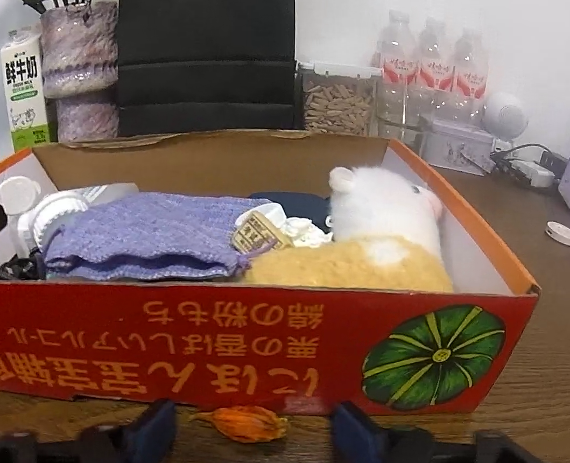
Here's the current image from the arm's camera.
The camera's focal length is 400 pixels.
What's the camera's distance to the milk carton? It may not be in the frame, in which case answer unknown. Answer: ~53 cm
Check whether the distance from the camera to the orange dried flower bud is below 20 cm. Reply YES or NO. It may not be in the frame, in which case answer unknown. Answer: YES
